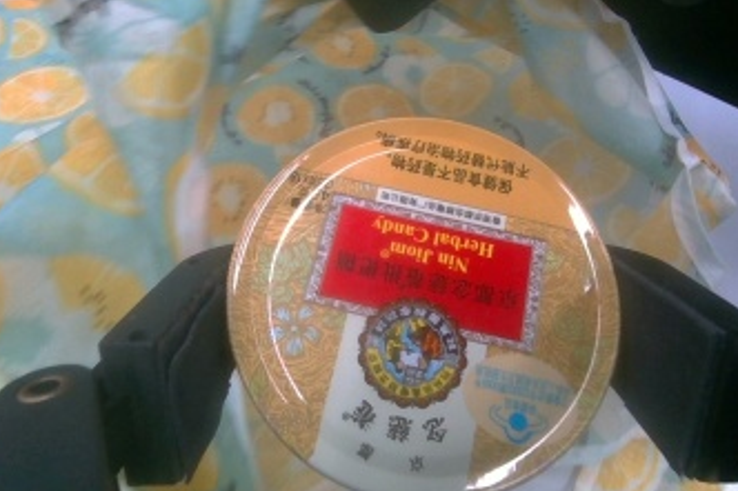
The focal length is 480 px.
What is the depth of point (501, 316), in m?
0.073
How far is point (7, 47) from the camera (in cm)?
28.2
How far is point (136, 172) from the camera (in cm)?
25.3
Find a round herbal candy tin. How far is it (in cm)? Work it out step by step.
Location: (423, 294)
Edge pixels: (230, 311), (616, 311)
Apparent span = 616 - 230 = 386 px
Physical span ≈ 5.9 cm
Distance = focal length * physical span / apparent span = 480 * 5.9 / 386 = 7.3 cm
